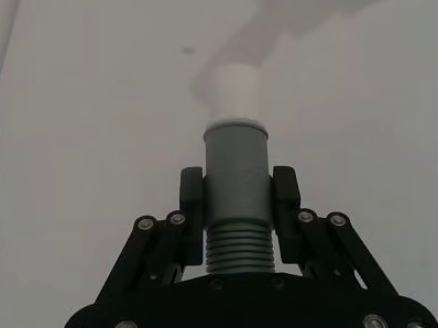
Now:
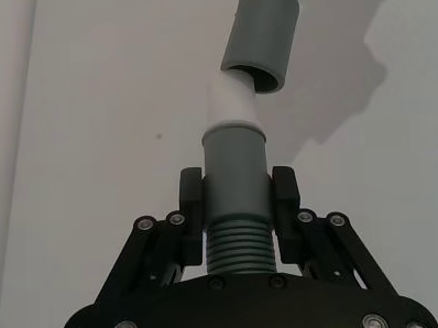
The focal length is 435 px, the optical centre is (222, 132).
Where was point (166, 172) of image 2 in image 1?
[197, 93]
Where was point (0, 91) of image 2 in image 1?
out of view
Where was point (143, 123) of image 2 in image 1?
[175, 31]
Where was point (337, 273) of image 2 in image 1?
on the gripper
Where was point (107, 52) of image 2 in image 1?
out of view
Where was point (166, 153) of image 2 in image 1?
[200, 71]
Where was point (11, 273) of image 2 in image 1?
out of view
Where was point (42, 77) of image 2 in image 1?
out of view
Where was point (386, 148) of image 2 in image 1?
out of view
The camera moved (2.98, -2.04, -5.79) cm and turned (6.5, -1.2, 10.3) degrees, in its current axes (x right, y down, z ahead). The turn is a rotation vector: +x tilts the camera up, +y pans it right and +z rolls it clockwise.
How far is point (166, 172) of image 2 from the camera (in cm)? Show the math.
Same point in image 1: (197, 93)
Lens distortion: small
With the camera's turn undone = (197, 93) rotated by (-6.5, 1.2, -10.3) degrees = (204, 146)
Parallax in x = 204 - 166 = 38 px
Pixels from centre = 204 - 222 = -18 px
Depth = (focal length * move right - pixels from centre * move ahead) / parallax = (435 * 2.98 - (-18) * (-5.79)) / 38 = (1296.3 - 104.22) / 38 = 1192.08 / 38 = 31.4 cm
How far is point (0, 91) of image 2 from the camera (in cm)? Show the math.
Same point in image 1: out of view, so can't triangulate
Depth: about 43.4 cm
